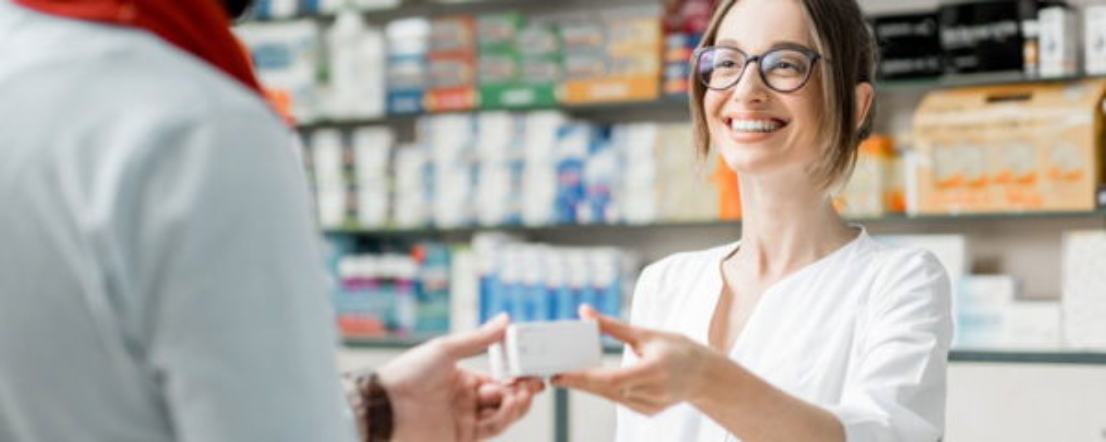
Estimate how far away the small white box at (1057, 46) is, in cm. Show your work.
Endpoints: (1056, 6), (1056, 77)
Real span ≈ 22.0 cm
Span in the image = 77 - 6 = 71 px
Focal length ≈ 1120 px
Depth = focal length * real span / span in the image = 1120 * 22.0 / 71 = 347.0 cm
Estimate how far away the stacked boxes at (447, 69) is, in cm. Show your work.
Endpoints: (451, 17), (451, 111)
Real span ≈ 36.2 cm
Span in the image = 111 - 17 = 94 px
Depth = focal length * real span / span in the image = 1120 * 36.2 / 94 = 431.3 cm
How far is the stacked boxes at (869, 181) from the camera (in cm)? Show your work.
Endpoints: (874, 135), (874, 217)
Real span ≈ 27.0 cm
Span in the image = 217 - 135 = 82 px
Depth = focal length * real span / span in the image = 1120 * 27.0 / 82 = 368.8 cm
